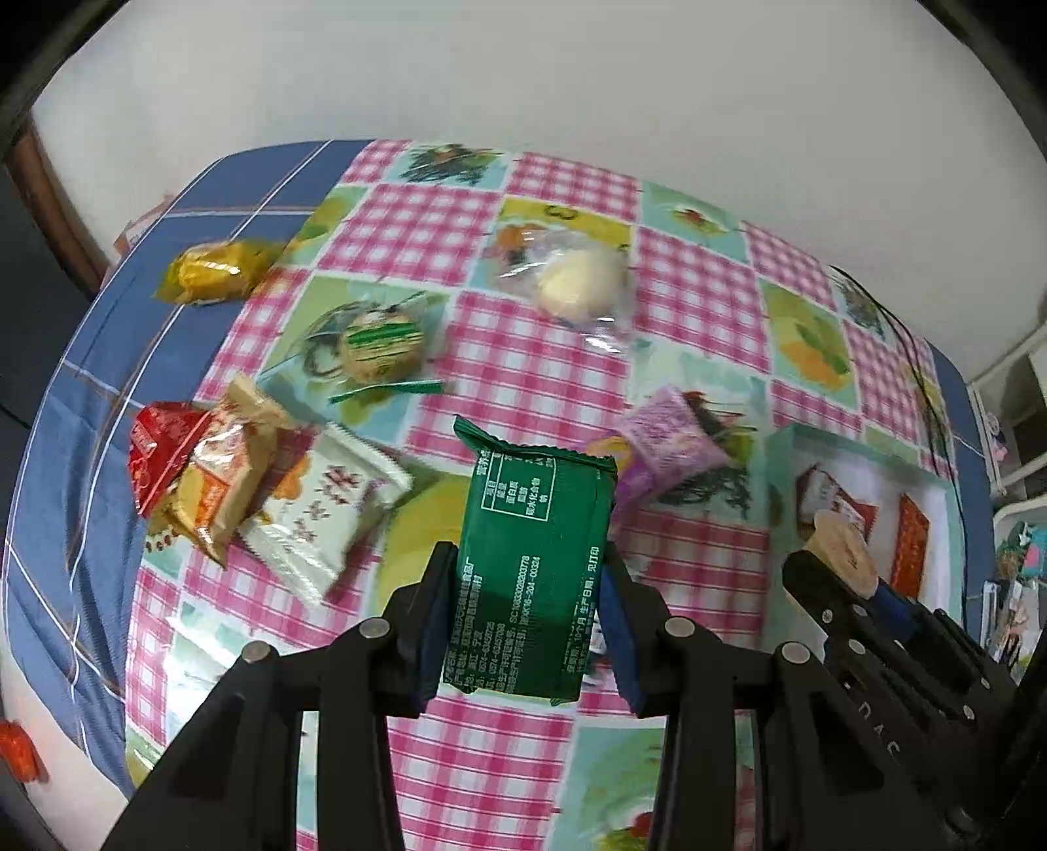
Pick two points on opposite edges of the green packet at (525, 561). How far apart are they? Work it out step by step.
Actual span ≈ 3.8 cm
Endpoints: (459, 553), (599, 570)
Span in pixels = √((599 - 459)² + (570 - 553)²) = 141 px
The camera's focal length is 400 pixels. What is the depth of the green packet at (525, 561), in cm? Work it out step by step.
Depth = focal length · actual span / span in pixels = 400 · 3.8 / 141 = 10.8 cm
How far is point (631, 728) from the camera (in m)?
0.179
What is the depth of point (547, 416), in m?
0.242
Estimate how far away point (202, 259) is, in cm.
21.4
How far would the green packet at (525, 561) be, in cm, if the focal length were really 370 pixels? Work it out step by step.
Depth = focal length · actual span / span in pixels = 370 · 3.8 / 141 = 10.0 cm
